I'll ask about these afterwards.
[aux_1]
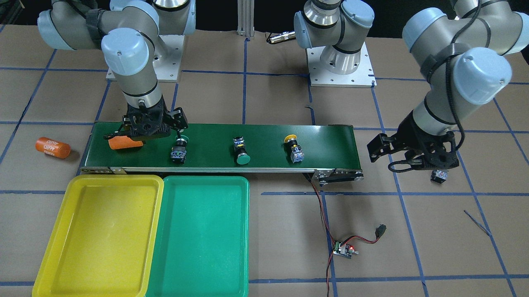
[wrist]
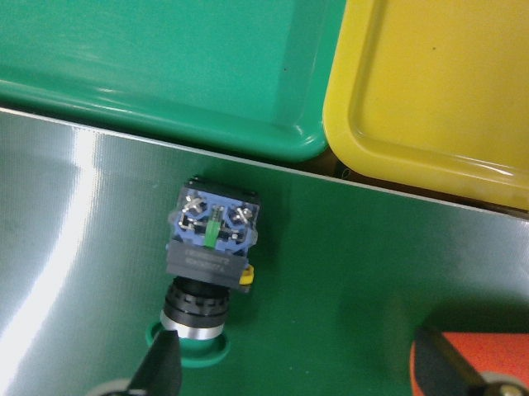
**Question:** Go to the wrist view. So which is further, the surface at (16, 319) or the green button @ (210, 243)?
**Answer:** the surface at (16, 319)

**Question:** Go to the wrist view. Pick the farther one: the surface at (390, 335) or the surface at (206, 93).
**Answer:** the surface at (206, 93)

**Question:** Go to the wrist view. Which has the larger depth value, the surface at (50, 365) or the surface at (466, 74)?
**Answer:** the surface at (466, 74)

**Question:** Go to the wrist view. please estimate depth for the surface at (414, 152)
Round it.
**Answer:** 24 centimetres

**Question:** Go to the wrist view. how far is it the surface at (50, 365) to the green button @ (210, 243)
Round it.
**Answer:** 11 centimetres

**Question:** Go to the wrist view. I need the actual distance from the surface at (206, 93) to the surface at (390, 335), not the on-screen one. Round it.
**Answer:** 18 centimetres

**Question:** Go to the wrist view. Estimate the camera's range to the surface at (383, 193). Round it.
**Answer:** 18 centimetres

